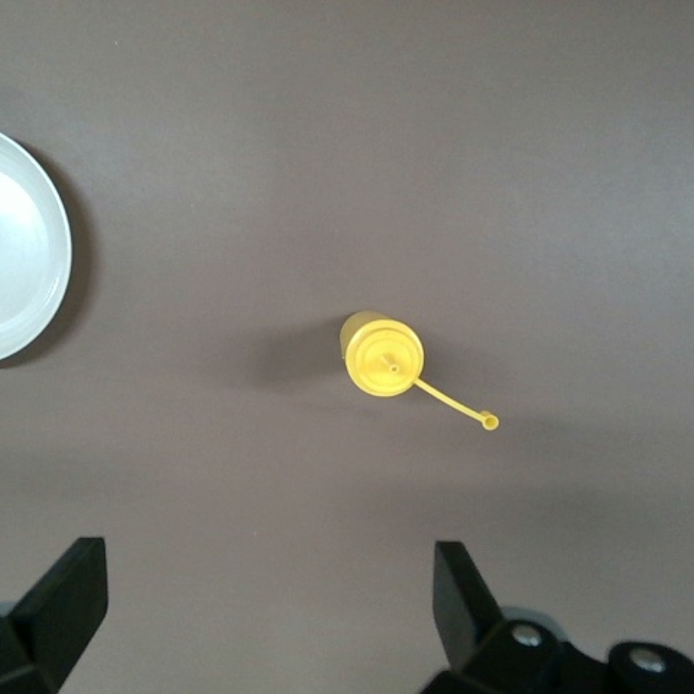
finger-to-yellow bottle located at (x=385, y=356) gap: 18 cm
